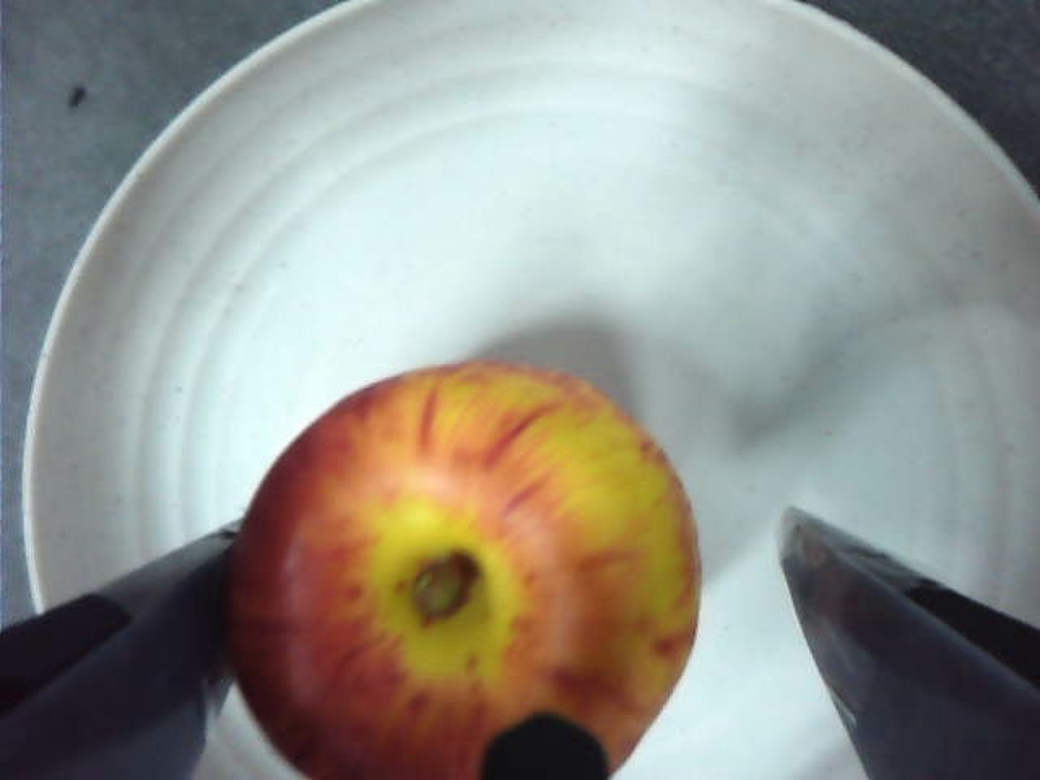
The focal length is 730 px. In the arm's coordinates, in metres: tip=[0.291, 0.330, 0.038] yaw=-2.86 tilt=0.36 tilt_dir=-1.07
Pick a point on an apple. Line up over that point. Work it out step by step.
Apple: at (462, 571)
Going straight down, the gripper lands at: (532, 529)
Error right in the picture ≈ -0.006 m
Error up in the picture ≈ 0.003 m
Picture right, in the arm's axes = (cos(yaw), sin(yaw)) = (cos(-2.86), sin(-2.86)) = (-0.961, -0.278)
Picture up, in the arm's axes = (-sin(yaw), cos(yaw)) = (0.278, -0.961)
Move = error right * picture right + error up * picture up = -0.006 * (-0.961, -0.278) + 0.003 * (0.278, -0.961) = (0.007, -0.001) m
New position = tip + move = (0.291, 0.330) + (0.007, -0.001) = (0.298, 0.329) m
Length of the move = sqrt(0.007^2 + (-0.001)^2) = 0.007 m
Lined up before the move (within 0.02 m)? 0.007 < 0.02, so yes
